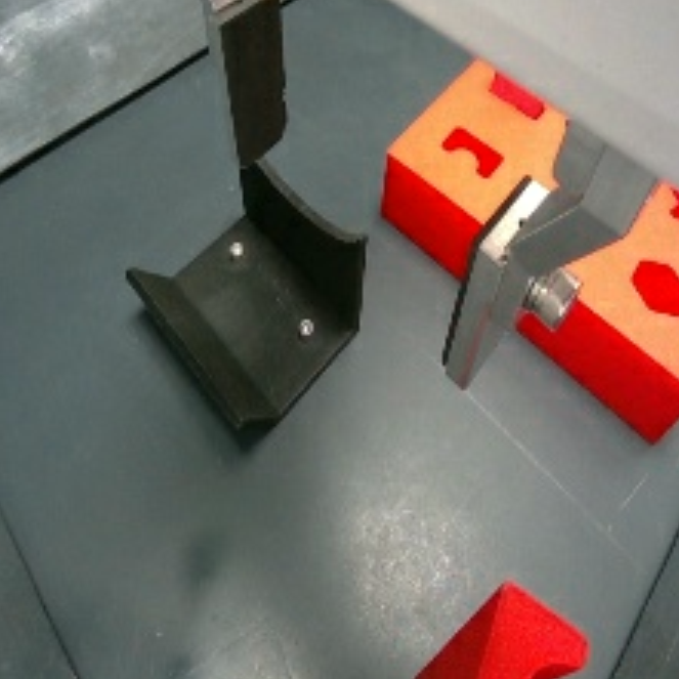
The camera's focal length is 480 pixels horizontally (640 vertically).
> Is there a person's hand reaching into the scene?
No, no hand is visible.
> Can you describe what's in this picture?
A robot gripper's fingers hover over a dark grey surface holding a black angled cradle fixed with two screws, an orange-topped red block with cut-out shapes, and part of another red object.
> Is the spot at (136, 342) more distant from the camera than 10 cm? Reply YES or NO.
YES
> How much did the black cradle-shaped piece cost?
The photo can't tell me its price.
